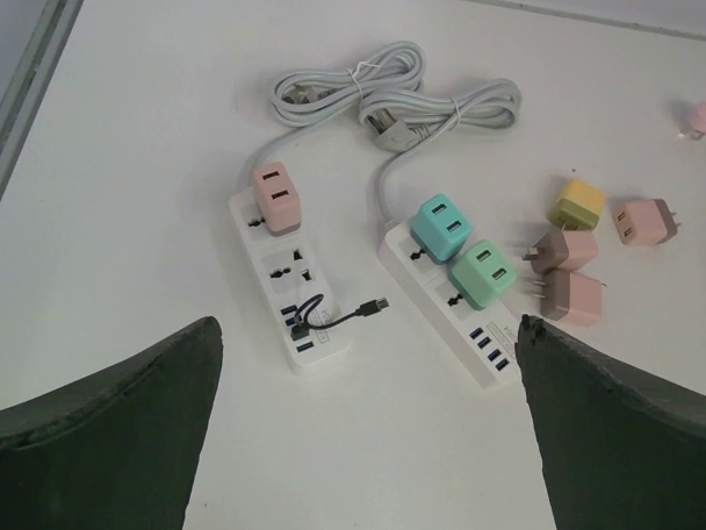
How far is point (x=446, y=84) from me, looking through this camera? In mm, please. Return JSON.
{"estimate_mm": 546}
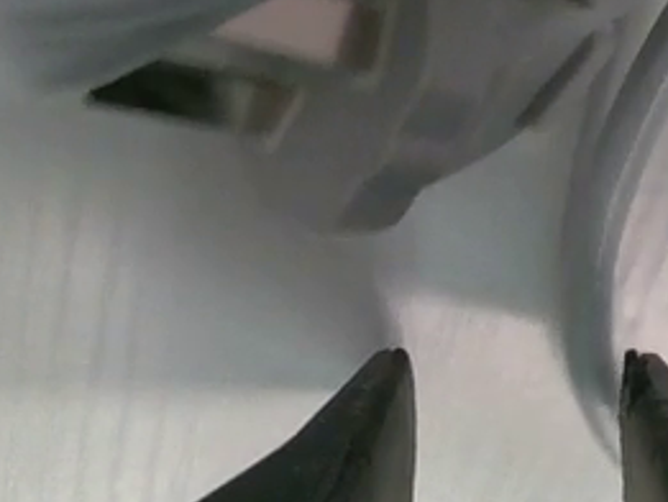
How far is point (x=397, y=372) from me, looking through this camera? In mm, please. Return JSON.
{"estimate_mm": 136}
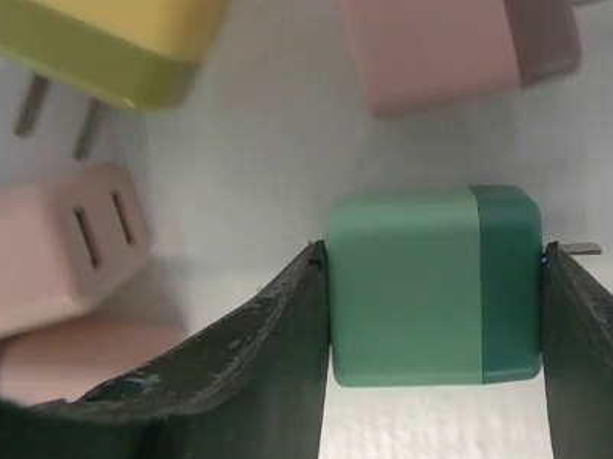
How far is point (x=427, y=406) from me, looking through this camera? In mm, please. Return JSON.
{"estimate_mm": 173}
